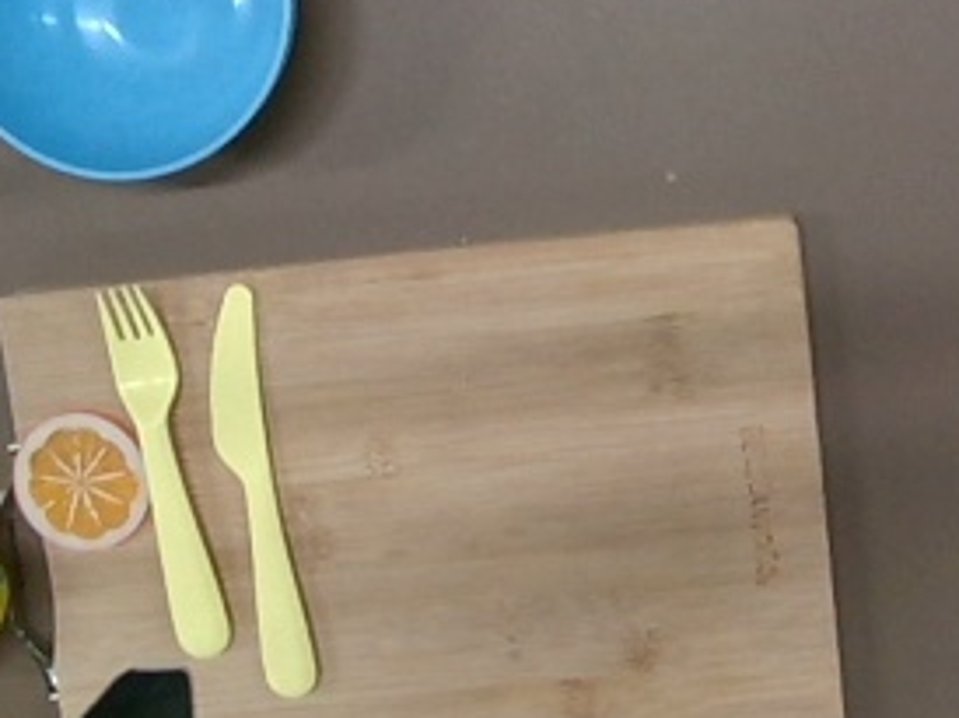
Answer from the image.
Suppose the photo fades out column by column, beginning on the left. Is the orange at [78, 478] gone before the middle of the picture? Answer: yes
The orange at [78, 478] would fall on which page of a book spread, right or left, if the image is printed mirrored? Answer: right
